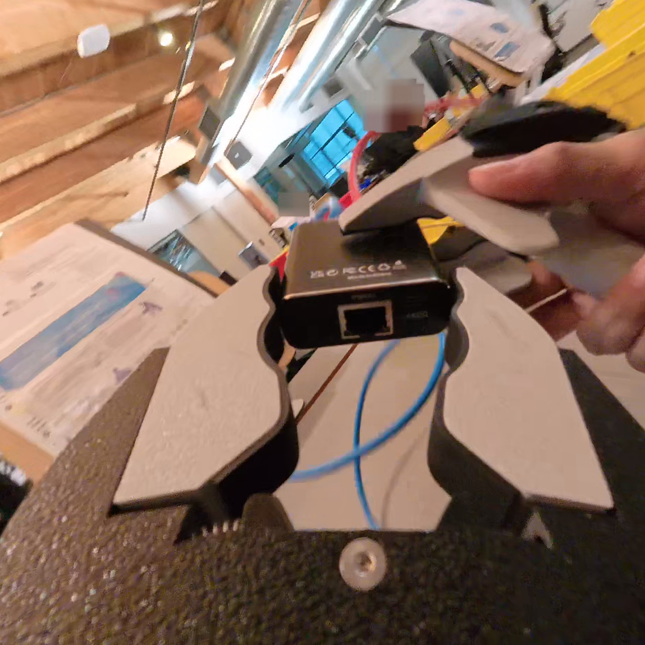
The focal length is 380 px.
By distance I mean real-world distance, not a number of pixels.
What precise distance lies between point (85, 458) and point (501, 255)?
0.171m

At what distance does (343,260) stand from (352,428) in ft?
1.271

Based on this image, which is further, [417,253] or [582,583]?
[417,253]

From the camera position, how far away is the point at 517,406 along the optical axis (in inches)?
2.84

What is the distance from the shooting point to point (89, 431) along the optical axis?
0.077 meters

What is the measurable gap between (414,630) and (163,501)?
0.135 ft

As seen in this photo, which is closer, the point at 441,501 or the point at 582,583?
the point at 582,583

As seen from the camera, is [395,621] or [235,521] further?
[235,521]

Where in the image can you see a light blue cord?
[358, 413]

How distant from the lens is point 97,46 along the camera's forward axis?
3.246 metres

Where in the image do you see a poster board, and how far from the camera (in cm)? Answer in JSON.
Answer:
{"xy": [59, 319], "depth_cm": 59.3}

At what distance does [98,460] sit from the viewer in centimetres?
7.2

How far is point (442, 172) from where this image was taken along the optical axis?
129 mm

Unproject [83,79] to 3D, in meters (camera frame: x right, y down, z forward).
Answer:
(-2.437, -2.586, 4.228)

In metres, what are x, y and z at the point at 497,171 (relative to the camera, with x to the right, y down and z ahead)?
(0.062, -0.053, 0.123)

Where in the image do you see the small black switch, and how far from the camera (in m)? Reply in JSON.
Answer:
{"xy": [355, 280], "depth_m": 0.114}

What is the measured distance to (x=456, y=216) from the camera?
12.5 cm

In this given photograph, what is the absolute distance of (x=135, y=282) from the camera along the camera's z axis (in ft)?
2.101

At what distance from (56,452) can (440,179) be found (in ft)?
1.784

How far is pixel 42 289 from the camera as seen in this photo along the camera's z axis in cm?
62.4
